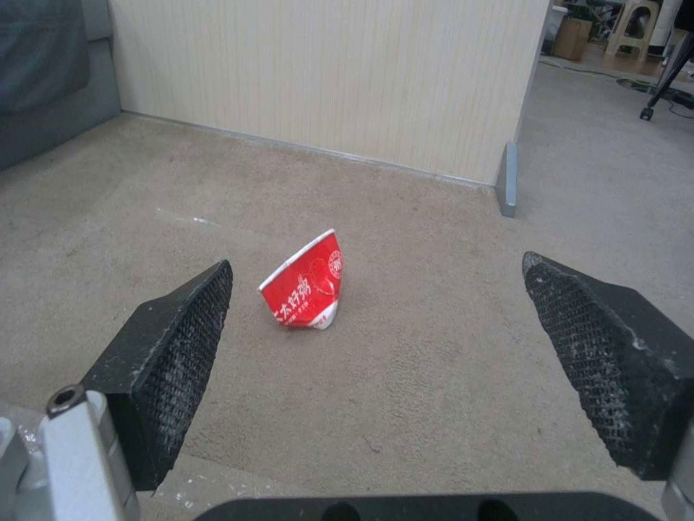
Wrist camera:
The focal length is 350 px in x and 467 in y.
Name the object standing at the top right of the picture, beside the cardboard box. It is a beige plastic stool.
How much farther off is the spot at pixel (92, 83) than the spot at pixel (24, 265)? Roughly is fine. Roughly 413 millimetres.
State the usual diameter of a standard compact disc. A standard compact disc is 12 centimetres in diameter.
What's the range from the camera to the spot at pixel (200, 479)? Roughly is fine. I'd estimate 407 millimetres.
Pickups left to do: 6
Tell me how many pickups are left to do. 6 pickups
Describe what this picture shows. A crumpled red and white paper cup lies on a beige floor between the two black jaws of a gripper, with a pale panel behind it.
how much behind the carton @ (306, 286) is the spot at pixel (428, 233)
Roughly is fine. Depth difference is 233 millimetres.
